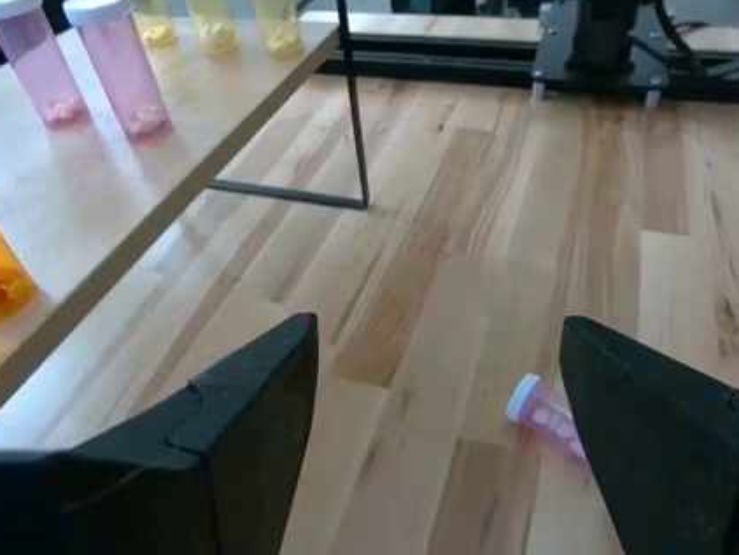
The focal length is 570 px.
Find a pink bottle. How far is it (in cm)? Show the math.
Location: (7, 4)
Opposite edges: (14, 67), (55, 41)
Size in the image = sqrt((55 - 14)^2 + (67 - 41)^2) = 49 px
True size ≈ 2.3 cm
Distance from the camera = focal length * true size / size in the image = 570 * 2.3 / 49 = 26.8 cm
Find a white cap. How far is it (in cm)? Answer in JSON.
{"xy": [98, 6], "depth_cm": 22.9}
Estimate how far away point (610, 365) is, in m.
0.088
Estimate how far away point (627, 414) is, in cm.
8.3
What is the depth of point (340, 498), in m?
0.280
